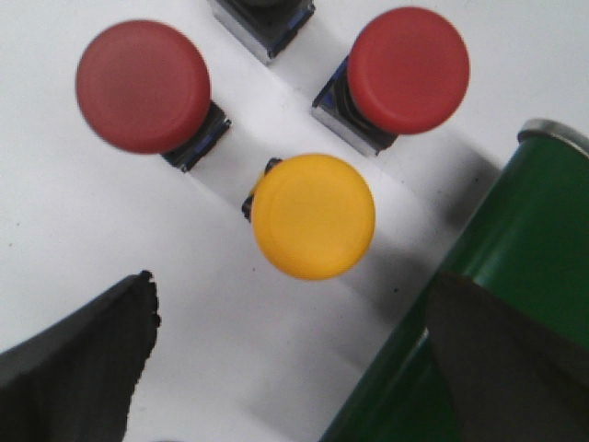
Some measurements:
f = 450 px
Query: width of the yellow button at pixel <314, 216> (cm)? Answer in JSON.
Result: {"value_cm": 3.9}
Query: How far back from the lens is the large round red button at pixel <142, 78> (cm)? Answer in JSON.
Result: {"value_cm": 13.3}
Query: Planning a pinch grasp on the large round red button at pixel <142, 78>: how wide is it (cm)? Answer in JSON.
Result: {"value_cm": 3.8}
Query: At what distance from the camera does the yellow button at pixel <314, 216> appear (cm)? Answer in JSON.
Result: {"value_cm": 14.0}
